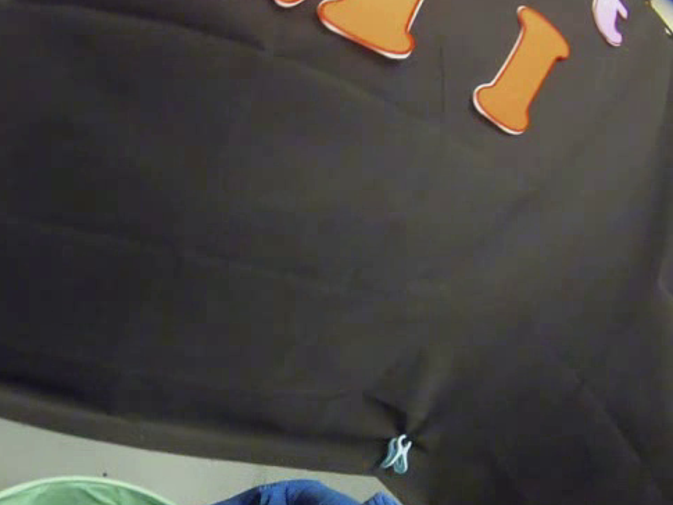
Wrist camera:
> In this picture, how far from the camera is pixel [394, 135]?
~651 mm
> Find the distance between pixel [54, 416] and the camera.
~762 mm
> Along the camera's depth axis, how much farther is pixel [203, 428] than pixel [425, 140]?
~248 mm
